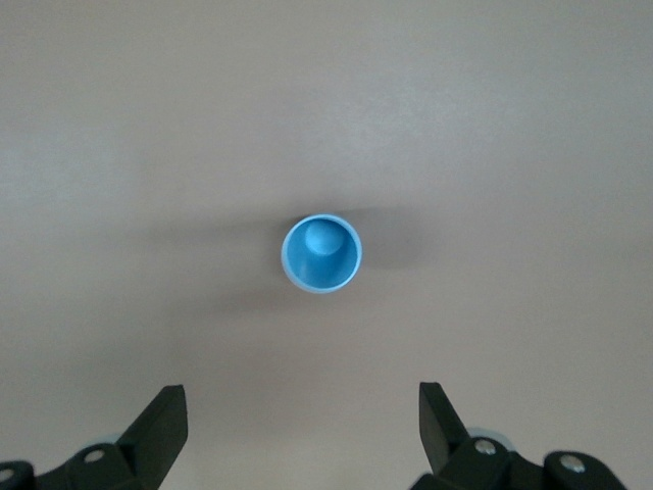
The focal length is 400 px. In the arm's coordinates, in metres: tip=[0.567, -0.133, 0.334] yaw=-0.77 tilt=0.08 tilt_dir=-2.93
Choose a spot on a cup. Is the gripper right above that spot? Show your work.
Cup: pixel (321, 254)
Where the gripper would land: (329, 245)
Error right in the picture ≈ -0.009 m
Error up in the picture ≈ -0.011 m
Picture right, in the arm's axes = (cos(yaw), sin(yaw)) = (cos(-0.77), sin(-0.77)) = (0.718, -0.696)
Picture up, in the arm's axes = (-sin(yaw), cos(yaw)) = (0.696, 0.718)
Move = error right · picture right + error up · picture up = -0.009 · (0.718, -0.696) + (-0.011) · (0.696, 0.718) = (-0.014, -0.002) m
Target = tip + move = (0.567, -0.133) + (-0.014, -0.002) = (0.553, -0.135) m
Distance to move = √((-0.014)² + (-0.002)²) = 0.014 m
Lined up (within 0.02 m)? 0.014 < 0.02, so yes
